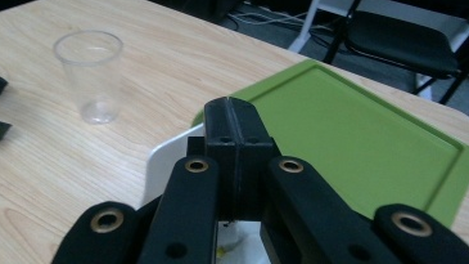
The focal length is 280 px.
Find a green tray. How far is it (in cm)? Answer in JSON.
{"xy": [387, 160], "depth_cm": 17.7}
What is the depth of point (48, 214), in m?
0.251
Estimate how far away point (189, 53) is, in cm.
48.8
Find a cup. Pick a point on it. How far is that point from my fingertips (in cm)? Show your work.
Where the fingertips would meet: pixel (220, 125), depth ≈ 11.2 cm
Cup: pixel (88, 48), depth ≈ 32.7 cm
Ahead = object depth - fingertip depth = 32.7 - 11.2 = 21.5 cm
Right of the fingertips ≈ -13.9 cm
Down from the fingertips ≈ -7.8 cm
Distance = sqrt(ahead^2 + right^2 + down^2) = sqrt(21.5^2 + (-13.9)^2 + (-7.8)^2) = 26.8 cm
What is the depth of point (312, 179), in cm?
6.6
